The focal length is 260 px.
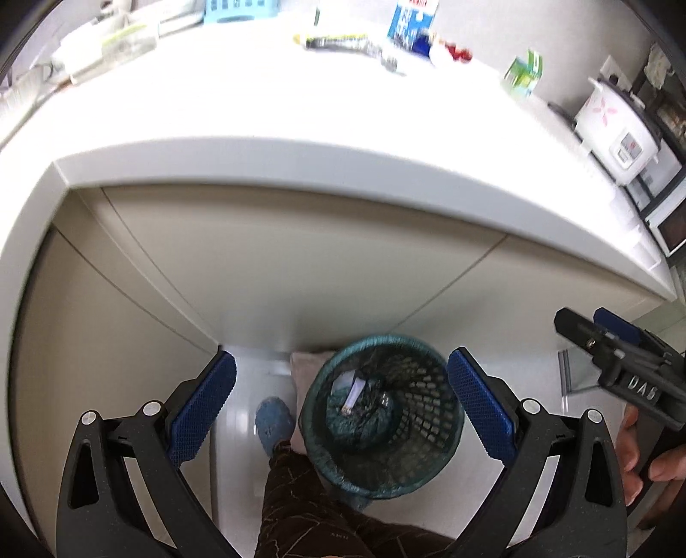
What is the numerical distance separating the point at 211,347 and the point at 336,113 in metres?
0.715

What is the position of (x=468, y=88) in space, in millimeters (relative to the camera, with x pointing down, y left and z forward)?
(-241, -160, 234)

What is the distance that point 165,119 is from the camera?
115mm

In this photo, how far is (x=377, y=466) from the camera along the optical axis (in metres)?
0.388

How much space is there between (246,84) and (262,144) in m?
0.075

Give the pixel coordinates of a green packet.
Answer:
(525, 71)

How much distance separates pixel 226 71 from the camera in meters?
0.152

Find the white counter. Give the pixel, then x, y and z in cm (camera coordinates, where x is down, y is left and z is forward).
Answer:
(299, 128), at (-8.3, 2.2, 12.4)

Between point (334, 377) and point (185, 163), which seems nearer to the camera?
point (185, 163)

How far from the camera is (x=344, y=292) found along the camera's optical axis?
1.131 feet

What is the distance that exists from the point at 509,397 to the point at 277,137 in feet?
0.511

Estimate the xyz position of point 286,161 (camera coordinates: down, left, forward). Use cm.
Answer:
(-6.8, 3.1, 13.6)

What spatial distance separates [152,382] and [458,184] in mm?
501

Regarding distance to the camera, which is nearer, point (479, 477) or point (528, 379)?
point (479, 477)

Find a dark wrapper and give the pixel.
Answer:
(338,42)

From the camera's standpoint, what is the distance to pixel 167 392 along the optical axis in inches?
15.69

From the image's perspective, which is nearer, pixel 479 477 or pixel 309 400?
pixel 309 400

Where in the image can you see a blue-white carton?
(411,21)

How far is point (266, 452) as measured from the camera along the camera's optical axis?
0.708m

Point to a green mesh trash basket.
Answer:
(381,416)

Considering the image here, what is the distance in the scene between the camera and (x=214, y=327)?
0.570 m

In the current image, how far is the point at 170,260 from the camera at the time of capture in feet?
0.898
